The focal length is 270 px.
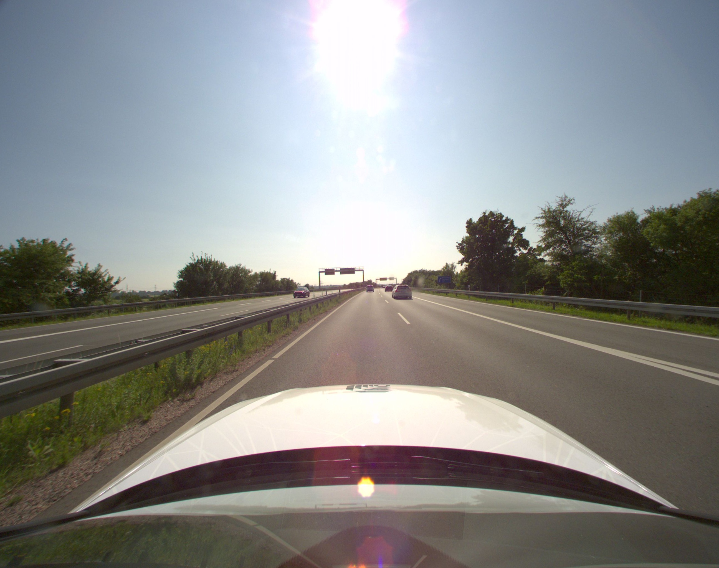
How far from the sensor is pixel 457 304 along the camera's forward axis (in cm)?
1903

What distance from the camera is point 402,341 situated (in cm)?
705

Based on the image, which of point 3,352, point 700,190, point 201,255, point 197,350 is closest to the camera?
point 197,350

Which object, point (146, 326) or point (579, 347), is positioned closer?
point (579, 347)

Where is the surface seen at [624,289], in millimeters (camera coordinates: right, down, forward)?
(12906, 375, 13358)

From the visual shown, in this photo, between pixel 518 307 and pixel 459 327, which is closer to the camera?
pixel 459 327

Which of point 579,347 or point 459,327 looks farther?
point 459,327

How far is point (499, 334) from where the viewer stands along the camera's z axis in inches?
311

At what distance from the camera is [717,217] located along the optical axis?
9.64m

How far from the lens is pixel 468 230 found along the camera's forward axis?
29.3 meters

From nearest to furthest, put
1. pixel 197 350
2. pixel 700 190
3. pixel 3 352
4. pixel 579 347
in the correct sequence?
1. pixel 197 350
2. pixel 579 347
3. pixel 3 352
4. pixel 700 190

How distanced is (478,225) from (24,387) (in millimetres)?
32892

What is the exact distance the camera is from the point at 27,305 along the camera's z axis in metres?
17.9

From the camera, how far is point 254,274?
53495 millimetres

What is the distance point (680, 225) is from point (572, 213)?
6.53 m

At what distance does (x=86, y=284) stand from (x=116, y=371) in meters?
26.5

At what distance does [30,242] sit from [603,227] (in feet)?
113

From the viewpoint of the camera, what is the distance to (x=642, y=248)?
1233cm

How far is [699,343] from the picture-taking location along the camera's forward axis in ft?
21.9

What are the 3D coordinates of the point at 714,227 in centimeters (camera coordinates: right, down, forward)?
(1239, -191, 952)

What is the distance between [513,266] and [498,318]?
16276 millimetres

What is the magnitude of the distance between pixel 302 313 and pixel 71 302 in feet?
68.3

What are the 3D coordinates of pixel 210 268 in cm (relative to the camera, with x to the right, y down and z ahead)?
(-2071, -186, 3631)
